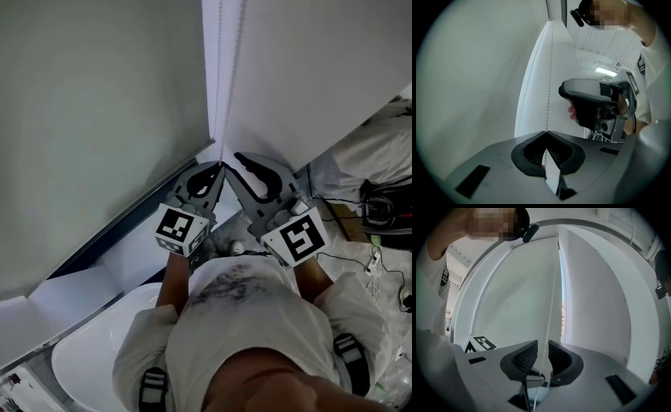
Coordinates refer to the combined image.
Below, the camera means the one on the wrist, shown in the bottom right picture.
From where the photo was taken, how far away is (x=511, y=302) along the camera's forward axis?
29.2 centimetres

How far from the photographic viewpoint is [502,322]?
271 mm

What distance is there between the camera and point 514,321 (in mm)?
259

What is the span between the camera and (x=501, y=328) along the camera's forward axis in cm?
26.3

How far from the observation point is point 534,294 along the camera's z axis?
27.8cm

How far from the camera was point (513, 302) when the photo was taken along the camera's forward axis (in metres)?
0.289

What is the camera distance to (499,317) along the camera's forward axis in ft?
0.931

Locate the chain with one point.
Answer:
[550,311]

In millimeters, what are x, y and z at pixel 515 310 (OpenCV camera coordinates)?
(-133, -4, 275)

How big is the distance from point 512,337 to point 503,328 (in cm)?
6.9

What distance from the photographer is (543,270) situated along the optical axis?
0.313 m

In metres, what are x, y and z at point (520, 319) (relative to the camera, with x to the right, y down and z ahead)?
(-0.098, 0.038, 0.256)
